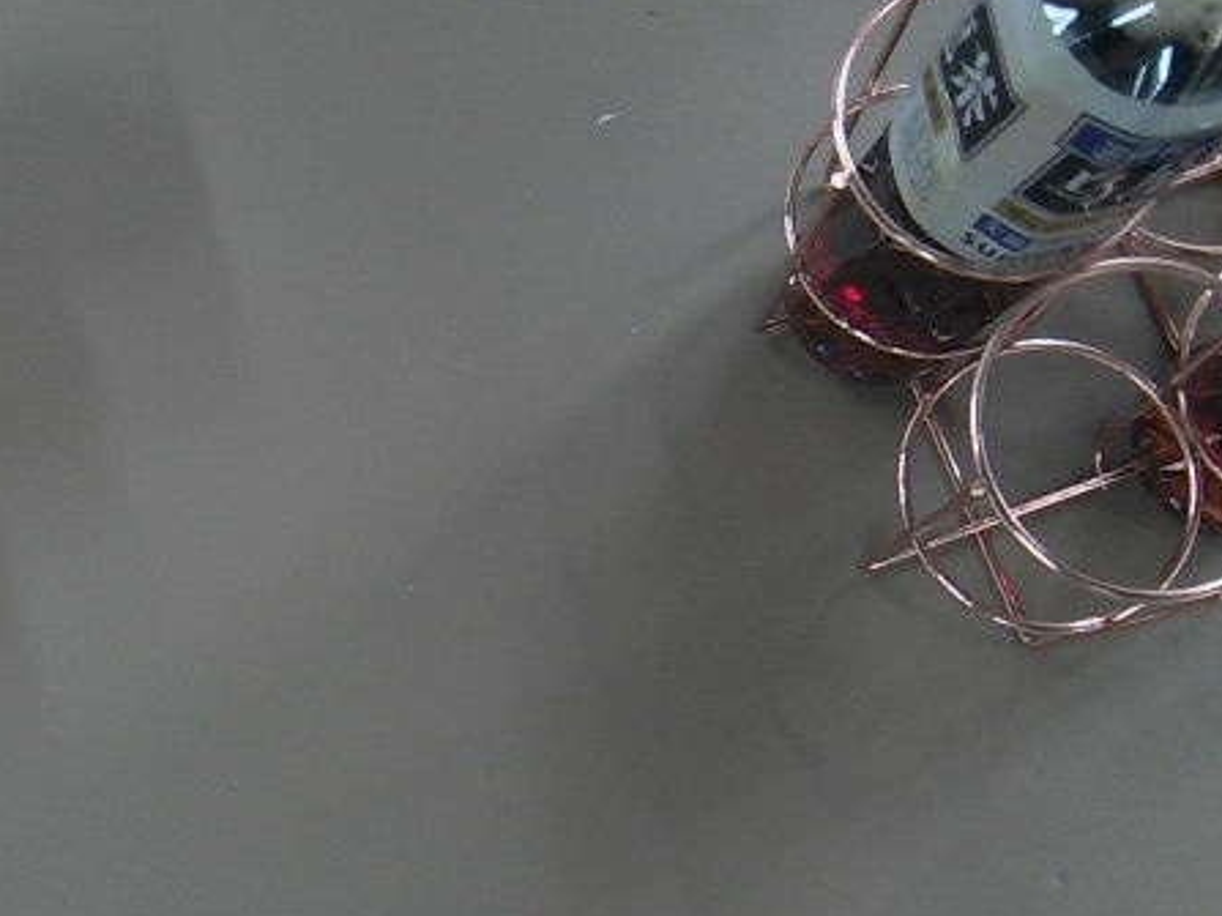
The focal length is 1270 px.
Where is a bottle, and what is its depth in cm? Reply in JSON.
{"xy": [1067, 102], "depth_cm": 26.2}
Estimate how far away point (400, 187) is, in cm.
44.4
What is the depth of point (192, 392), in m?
0.436
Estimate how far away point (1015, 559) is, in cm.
42.2
